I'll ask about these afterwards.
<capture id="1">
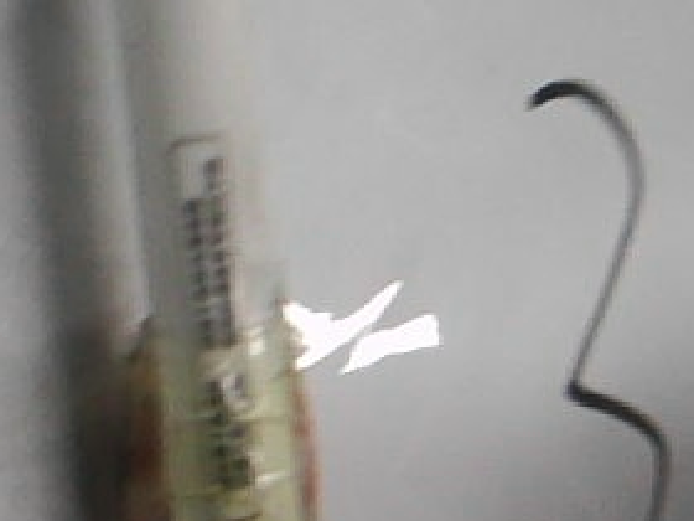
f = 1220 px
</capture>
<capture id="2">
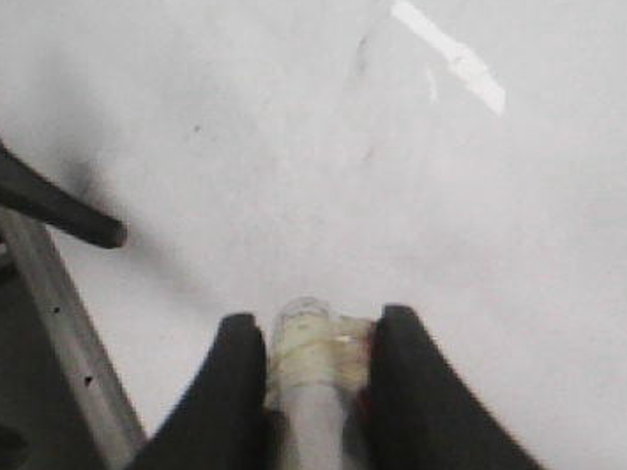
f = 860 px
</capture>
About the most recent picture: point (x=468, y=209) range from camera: 23 cm
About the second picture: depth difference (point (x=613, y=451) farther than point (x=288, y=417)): 11 cm
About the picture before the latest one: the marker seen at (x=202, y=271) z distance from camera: 14 cm
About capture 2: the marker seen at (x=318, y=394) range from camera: 10 cm
